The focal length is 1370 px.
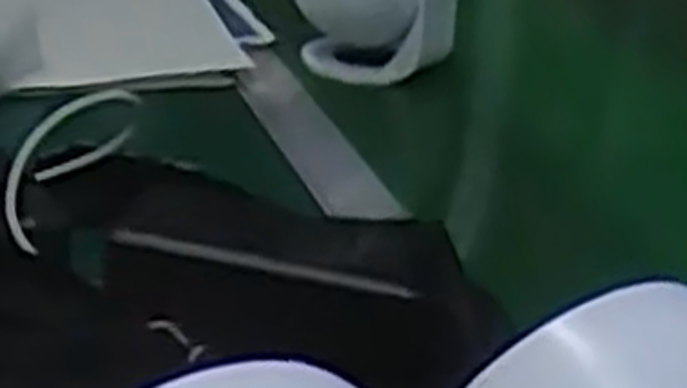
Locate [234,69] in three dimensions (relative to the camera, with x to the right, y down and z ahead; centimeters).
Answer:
(-6.7, -7.6, 84.7)

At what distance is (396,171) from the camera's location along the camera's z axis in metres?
1.055

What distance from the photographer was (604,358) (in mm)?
350

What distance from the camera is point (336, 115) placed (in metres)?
0.948

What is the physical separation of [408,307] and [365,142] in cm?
46.7

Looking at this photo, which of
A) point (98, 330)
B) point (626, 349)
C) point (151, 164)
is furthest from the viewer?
point (151, 164)

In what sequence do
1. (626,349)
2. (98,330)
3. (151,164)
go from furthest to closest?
(151,164) > (98,330) > (626,349)

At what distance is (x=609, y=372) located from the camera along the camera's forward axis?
349 millimetres

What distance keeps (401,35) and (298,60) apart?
7.4 centimetres

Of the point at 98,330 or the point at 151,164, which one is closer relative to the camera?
the point at 98,330

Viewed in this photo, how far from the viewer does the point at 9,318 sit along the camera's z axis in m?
0.518

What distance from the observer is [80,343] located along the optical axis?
0.512m

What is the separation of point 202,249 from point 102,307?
43 mm

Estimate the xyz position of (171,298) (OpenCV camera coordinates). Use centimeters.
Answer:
(-6.5, 3.9, 51.9)

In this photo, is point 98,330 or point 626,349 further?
point 98,330

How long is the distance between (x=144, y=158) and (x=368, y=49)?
10.60 inches

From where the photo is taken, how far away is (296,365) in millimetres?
332

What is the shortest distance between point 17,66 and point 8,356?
1.125 feet

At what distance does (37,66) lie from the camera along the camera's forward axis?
835 mm

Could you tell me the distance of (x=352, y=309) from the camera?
20.74 inches

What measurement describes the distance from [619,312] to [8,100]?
1.701 ft

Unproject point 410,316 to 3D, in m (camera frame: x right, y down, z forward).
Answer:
(0.026, 0.048, 0.532)
